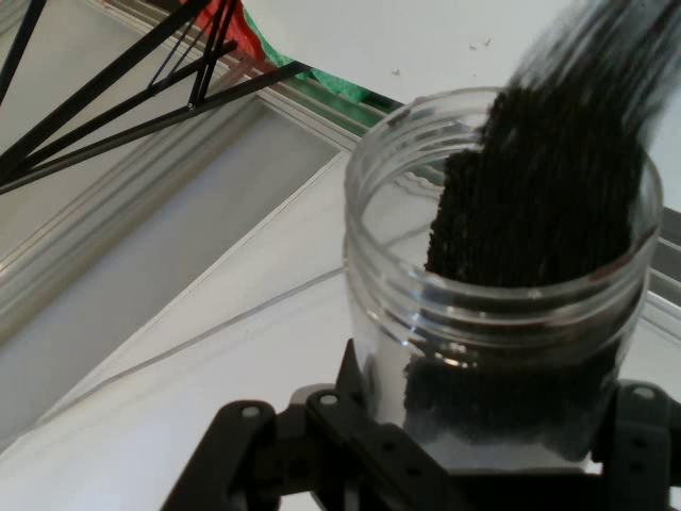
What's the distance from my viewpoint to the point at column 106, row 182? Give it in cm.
112.1 centimetres
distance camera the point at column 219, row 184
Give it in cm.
109.4 centimetres
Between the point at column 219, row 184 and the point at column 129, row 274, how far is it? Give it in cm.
21.0 centimetres
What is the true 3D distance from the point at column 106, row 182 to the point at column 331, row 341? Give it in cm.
57.6 centimetres
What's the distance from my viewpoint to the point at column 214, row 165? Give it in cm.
114.2 centimetres
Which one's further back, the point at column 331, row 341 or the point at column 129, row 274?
the point at column 129, row 274
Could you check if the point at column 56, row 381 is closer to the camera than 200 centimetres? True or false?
true
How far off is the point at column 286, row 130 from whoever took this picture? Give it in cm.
111.2 centimetres
